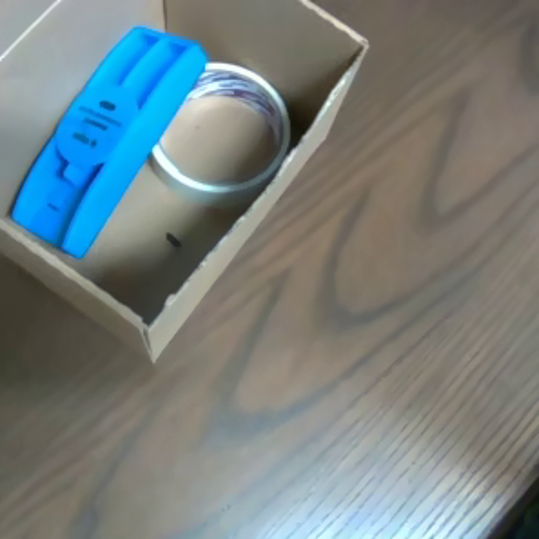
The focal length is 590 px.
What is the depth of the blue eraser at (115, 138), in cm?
33.4
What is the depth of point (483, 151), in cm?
40.8
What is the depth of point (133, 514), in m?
0.338
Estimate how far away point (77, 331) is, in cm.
35.7
